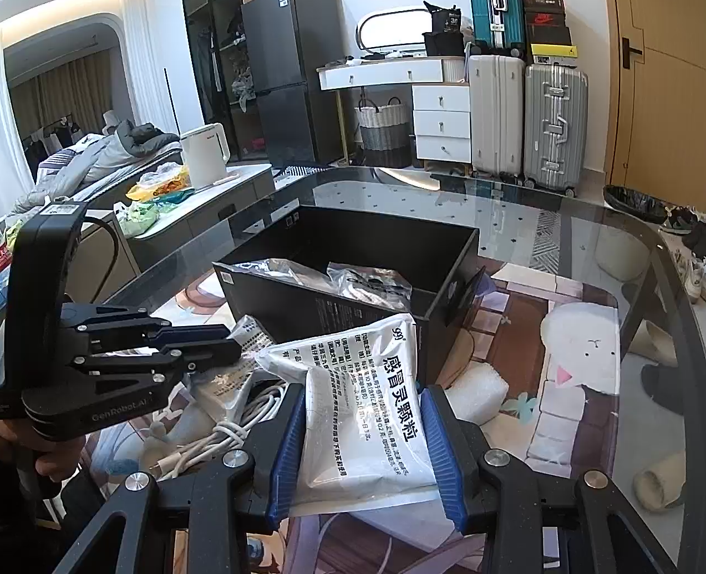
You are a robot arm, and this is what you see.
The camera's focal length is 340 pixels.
How far does the camera sit from the spot at pixel x=263, y=568 (mm)? Just the number.
132
how far away is the spot at pixel x=128, y=155 from the spot at pixel x=433, y=435
Answer in mm. Just the number.
2135
Ranking the spot at pixel x=128, y=155 and the spot at pixel x=90, y=341 by distance from the camera, which comes out farther?
spot at pixel x=128, y=155
Could you estimate how far the spot at pixel x=463, y=398 is from the camera (mm)? Just the number.
174
Of the spot at pixel x=179, y=111 and the spot at pixel x=433, y=435, is the latter farther from the camera? True or false?
false
If you measured straight from the spot at pixel x=463, y=398 to the spot at pixel x=263, y=568 with a ruler, what would you get (mm)? Just the number.
148
Need depth of the spot at pixel x=369, y=236 from the camera. Answer in mm. Just the number.
306
